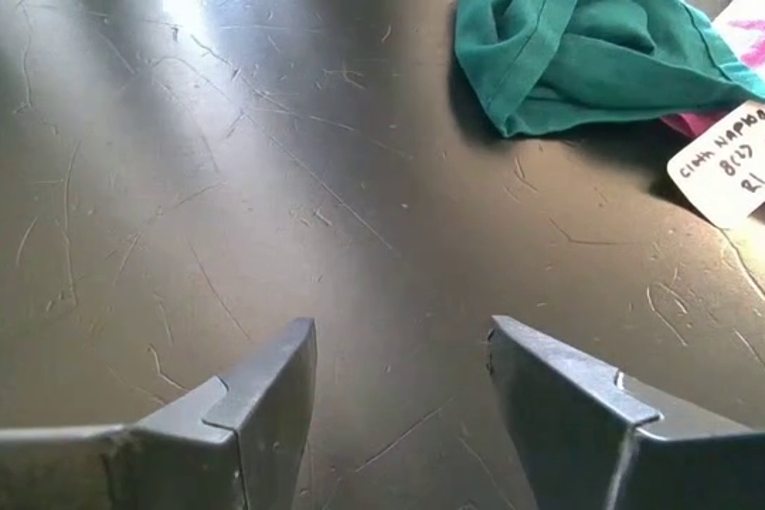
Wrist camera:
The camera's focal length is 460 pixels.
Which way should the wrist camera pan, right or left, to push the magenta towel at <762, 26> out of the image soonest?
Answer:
Left.
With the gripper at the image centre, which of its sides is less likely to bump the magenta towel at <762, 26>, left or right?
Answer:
Left.
